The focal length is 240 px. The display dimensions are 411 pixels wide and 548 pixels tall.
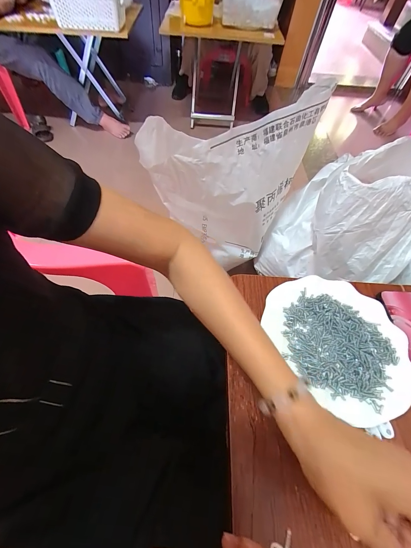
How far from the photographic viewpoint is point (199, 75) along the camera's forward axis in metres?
1.522

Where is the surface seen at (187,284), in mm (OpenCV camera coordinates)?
(-22, 12, 286)

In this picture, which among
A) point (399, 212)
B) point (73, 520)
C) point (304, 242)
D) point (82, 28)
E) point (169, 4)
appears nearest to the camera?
point (73, 520)

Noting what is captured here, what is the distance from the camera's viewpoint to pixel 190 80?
5.286 feet

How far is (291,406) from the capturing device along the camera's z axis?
208 mm

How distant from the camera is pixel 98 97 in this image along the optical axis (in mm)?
1460

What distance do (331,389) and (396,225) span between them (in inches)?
19.38

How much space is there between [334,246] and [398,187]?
0.175 meters

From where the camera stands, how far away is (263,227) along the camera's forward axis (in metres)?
0.722

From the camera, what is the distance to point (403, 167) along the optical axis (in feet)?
2.298

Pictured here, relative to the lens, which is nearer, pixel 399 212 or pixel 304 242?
pixel 399 212

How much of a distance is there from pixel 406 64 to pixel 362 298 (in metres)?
2.328

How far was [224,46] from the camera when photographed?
1392 millimetres

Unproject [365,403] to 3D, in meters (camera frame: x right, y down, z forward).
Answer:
(0.185, 0.150, 0.292)

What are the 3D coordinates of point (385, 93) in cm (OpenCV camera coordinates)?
(143.0, -144.4, 199.6)

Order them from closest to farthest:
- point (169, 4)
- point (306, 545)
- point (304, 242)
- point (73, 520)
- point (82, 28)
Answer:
point (306, 545) → point (73, 520) → point (304, 242) → point (82, 28) → point (169, 4)

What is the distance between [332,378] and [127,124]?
161.5 centimetres

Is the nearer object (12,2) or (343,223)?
(343,223)

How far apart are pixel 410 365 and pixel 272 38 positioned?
1.565 metres

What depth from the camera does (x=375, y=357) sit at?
32.1 centimetres

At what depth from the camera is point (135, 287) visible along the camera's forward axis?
477 millimetres

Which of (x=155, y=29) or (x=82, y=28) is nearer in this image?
(x=82, y=28)

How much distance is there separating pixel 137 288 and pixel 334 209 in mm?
494
